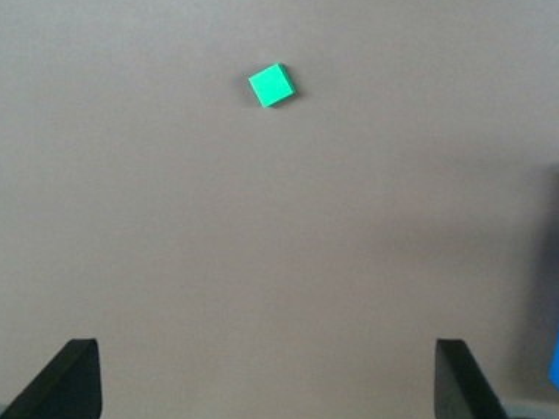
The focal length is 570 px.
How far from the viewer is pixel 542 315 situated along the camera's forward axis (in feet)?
2.112

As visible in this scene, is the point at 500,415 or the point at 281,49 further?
the point at 281,49

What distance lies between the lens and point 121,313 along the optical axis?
705 mm

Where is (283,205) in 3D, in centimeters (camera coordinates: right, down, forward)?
(0.5, -0.6, 64.7)

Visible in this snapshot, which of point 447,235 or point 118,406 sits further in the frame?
point 118,406

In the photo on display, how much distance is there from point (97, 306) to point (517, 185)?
1.663 ft

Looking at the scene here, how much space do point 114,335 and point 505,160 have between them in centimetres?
50.2

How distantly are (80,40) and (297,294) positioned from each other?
378mm

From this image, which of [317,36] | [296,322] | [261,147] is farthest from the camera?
[296,322]

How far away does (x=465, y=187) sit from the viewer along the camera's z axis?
617 millimetres

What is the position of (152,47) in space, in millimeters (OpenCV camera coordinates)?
(-139, -178, 619)

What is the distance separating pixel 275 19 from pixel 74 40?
8.91 inches

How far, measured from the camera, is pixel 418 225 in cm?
63.5

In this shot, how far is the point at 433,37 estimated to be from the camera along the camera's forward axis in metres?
0.581

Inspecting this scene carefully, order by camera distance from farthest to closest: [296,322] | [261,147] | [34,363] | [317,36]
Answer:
1. [34,363]
2. [296,322]
3. [261,147]
4. [317,36]

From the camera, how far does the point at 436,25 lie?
0.577m

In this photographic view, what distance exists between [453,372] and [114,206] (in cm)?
58.8

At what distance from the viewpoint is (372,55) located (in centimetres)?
59.3

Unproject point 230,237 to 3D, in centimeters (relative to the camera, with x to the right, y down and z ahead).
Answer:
(-5.6, 3.1, 66.4)

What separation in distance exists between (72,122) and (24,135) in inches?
2.42

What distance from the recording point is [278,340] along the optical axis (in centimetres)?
69.0

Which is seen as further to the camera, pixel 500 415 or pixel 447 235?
pixel 447 235

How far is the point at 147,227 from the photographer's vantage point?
0.673 metres
